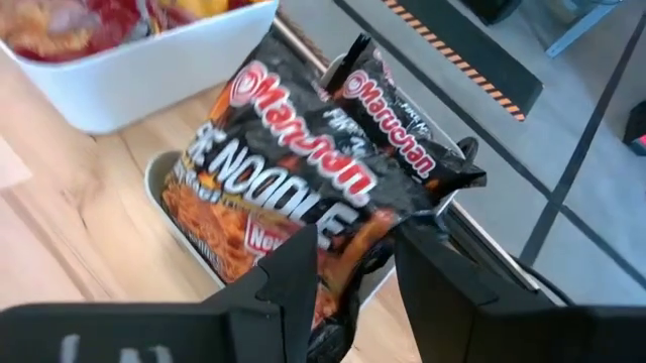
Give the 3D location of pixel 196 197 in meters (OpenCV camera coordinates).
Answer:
(-0.062, 0.007, 0.156)

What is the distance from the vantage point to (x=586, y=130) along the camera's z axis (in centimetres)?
207.8

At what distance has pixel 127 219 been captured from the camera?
0.782 feet

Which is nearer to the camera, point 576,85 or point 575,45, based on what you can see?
point 576,85

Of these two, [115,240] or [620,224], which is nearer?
[115,240]

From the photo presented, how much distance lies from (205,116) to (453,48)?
6.678 feet

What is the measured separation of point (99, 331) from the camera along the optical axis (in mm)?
36

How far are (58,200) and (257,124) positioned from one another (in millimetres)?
182

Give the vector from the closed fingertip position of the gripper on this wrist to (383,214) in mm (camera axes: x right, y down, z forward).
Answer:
(12, -6, 19)

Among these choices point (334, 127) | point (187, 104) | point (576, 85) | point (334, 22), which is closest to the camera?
point (334, 127)

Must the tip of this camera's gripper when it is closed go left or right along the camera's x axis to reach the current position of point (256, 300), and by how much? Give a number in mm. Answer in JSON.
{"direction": "left", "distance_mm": 23}

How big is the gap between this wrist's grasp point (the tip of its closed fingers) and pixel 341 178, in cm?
3.3

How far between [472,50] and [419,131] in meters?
2.13

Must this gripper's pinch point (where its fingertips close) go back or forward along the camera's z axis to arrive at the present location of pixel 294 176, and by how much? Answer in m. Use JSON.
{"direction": "forward", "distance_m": 0.030}

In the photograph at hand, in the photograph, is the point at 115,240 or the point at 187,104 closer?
the point at 115,240

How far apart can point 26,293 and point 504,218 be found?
166.9 cm

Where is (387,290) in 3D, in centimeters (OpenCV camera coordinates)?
(5.2, 9.2, 28.1)

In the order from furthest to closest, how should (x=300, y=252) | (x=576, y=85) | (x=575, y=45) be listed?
(x=575, y=45), (x=576, y=85), (x=300, y=252)

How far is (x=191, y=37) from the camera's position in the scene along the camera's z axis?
23.2 centimetres

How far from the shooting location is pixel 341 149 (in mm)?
140

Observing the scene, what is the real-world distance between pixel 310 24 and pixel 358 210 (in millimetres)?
1722

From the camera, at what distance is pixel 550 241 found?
1.56 meters

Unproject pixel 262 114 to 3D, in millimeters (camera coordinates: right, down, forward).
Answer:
(-29, -31, 148)

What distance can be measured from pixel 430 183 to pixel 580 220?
1.93 metres

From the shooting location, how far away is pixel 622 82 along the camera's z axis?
253.1cm

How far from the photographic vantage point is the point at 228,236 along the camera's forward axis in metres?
0.15

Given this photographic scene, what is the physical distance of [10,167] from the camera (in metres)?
0.23
